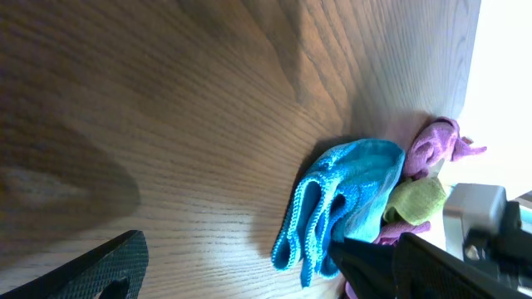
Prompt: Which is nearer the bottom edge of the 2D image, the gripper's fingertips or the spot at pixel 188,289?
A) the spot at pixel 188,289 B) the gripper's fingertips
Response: A)

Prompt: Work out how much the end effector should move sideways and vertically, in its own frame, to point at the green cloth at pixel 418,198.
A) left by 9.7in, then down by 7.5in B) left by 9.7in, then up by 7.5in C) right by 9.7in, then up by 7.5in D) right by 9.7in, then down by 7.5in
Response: D)

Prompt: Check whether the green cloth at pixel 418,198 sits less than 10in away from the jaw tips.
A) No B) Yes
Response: A)

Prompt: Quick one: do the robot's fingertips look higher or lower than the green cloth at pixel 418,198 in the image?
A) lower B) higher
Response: A)

